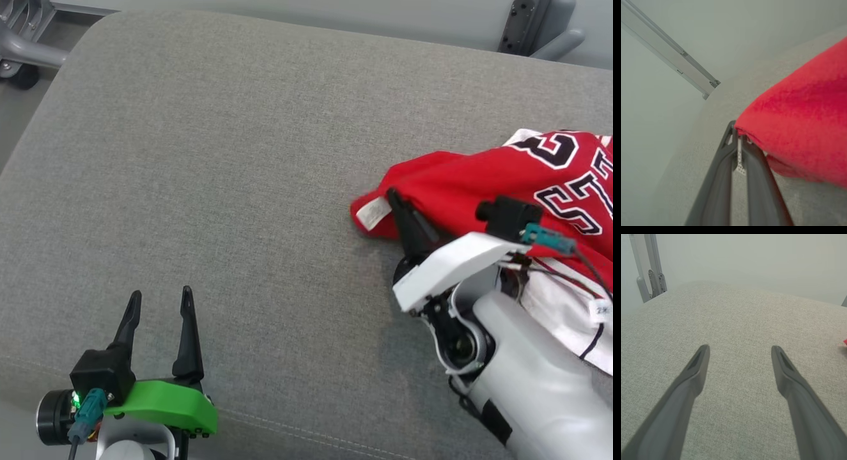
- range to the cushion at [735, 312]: 32.3 centimetres
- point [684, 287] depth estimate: 43.7 centimetres
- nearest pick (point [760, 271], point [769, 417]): point [769, 417]
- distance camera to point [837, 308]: 39.6 centimetres
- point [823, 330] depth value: 29.5 centimetres
